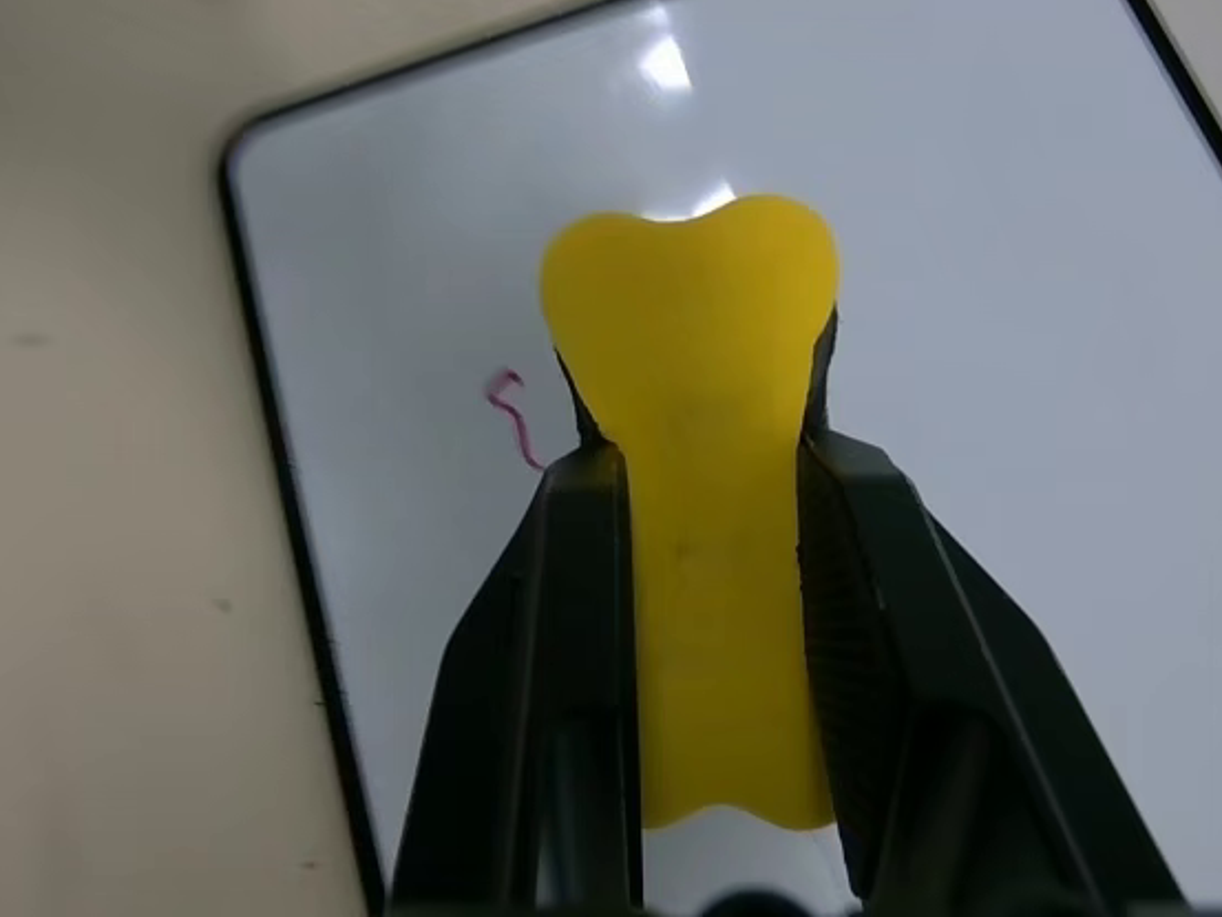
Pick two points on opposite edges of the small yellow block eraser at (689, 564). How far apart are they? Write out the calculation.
Real size ≈ 6.4 cm
Opposite edges: (689, 219), (689, 816)
Size in the image = 816 - 219 = 597 px
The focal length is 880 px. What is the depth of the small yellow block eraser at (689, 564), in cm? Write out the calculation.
Distance = focal length · real size / size in the image = 880 · 6.4 / 597 = 9.4 cm
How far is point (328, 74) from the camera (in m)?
0.186
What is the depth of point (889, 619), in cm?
6.5
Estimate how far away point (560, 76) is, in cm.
18.0
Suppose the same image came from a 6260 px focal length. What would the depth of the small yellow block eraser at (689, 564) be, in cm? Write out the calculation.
Distance = focal length · real size / size in the image = 6260 · 6.4 / 597 = 67.1 cm
